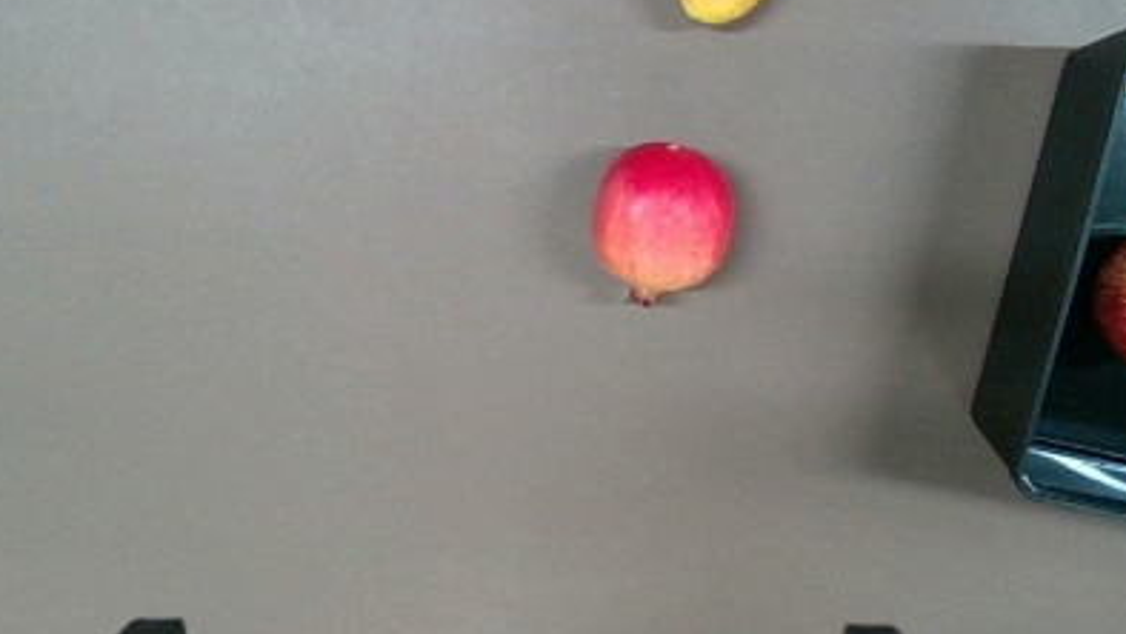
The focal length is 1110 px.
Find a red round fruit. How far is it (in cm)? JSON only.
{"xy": [667, 195], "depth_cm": 56.3}
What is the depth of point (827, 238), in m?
0.63
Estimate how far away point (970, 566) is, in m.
0.65
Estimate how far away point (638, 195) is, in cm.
56.4
